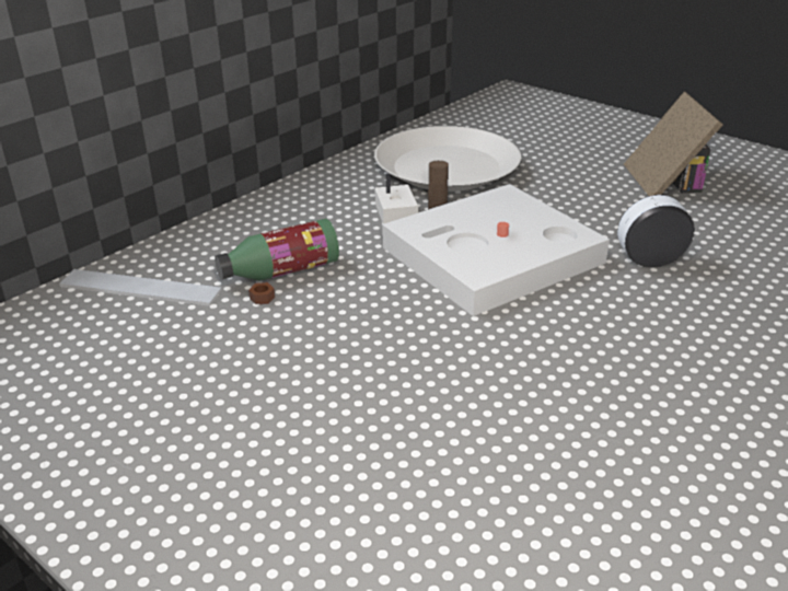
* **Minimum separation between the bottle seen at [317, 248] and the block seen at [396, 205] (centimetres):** 10
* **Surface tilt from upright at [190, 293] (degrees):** 89
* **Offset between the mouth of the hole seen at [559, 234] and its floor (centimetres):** 1
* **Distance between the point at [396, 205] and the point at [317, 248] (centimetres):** 16
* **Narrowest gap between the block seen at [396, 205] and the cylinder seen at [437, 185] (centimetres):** 2
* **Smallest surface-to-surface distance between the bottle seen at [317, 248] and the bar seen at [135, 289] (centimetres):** 1
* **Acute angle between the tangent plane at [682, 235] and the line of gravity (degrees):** 0
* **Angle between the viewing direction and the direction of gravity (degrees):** 57
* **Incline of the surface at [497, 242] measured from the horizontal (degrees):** 1
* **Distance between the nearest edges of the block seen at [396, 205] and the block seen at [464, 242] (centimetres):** 3
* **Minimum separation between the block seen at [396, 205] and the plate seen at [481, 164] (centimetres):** 1
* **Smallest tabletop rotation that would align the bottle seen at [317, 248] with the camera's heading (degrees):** 63
